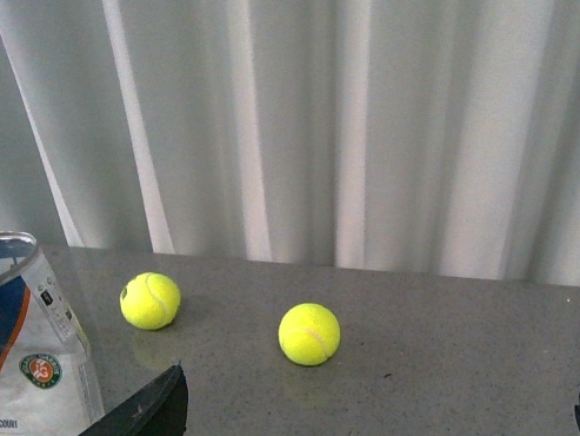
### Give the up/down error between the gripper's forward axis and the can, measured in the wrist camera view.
12.9 centimetres down.

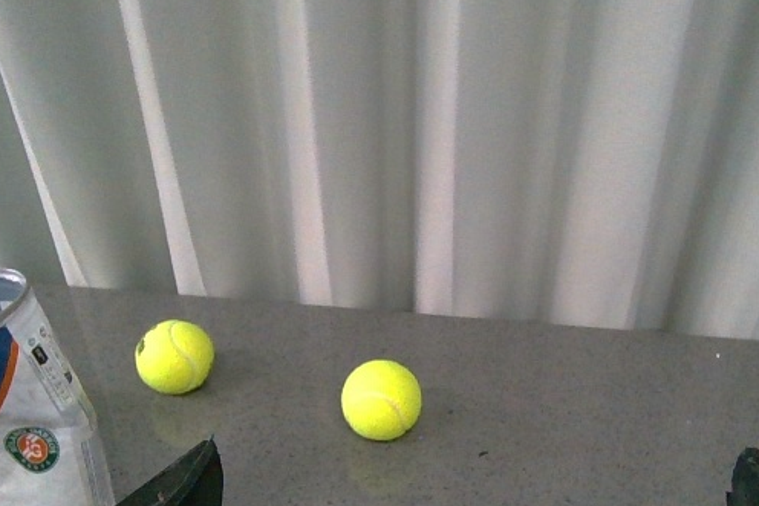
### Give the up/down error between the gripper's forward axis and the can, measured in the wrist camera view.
13.3 centimetres down.

